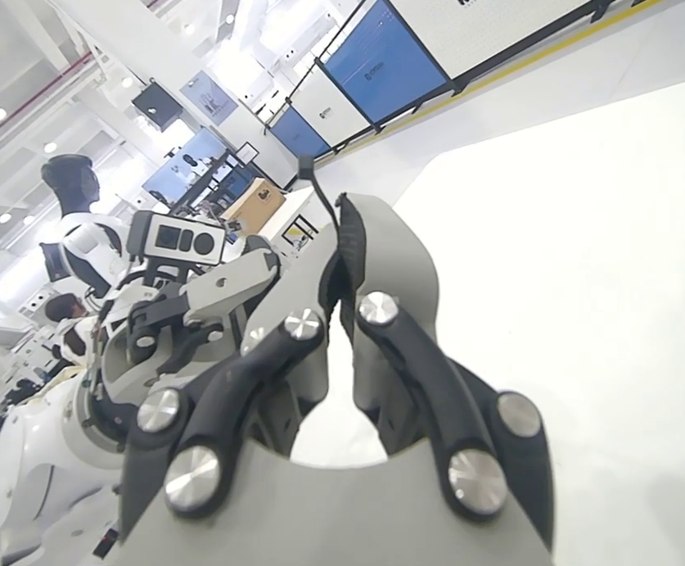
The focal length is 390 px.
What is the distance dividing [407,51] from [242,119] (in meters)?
2.81

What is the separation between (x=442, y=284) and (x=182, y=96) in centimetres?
507.0

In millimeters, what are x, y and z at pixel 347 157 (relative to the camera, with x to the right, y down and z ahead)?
(105, -1513, 4208)

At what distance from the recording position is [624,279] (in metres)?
0.27

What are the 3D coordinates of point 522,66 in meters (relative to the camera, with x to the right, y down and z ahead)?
(1.179, -1.401, 2.174)

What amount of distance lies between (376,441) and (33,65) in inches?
232.92

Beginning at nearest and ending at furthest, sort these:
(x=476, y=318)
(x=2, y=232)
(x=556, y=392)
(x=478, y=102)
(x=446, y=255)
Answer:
(x=556, y=392) < (x=476, y=318) < (x=446, y=255) < (x=478, y=102) < (x=2, y=232)

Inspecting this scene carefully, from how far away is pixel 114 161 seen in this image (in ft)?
17.29

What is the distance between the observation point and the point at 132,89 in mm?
4807

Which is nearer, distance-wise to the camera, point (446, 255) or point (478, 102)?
point (446, 255)

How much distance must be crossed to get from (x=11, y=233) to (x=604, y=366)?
7.20 metres

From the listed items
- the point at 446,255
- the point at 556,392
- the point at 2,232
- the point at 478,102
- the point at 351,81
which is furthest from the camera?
the point at 2,232

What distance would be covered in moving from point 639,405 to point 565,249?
0.15m

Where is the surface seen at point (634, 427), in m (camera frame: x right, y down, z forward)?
(0.167, 0.079, 0.222)

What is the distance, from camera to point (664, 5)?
4.835 feet

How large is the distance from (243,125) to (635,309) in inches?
208.81

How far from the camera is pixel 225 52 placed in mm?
5328

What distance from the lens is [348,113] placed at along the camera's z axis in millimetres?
4011

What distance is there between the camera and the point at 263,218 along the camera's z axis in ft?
6.06

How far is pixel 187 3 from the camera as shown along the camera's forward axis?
4530 millimetres

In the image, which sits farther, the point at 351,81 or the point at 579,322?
the point at 351,81

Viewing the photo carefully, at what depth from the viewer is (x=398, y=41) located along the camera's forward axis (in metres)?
2.73

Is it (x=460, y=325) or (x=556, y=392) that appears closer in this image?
(x=556, y=392)
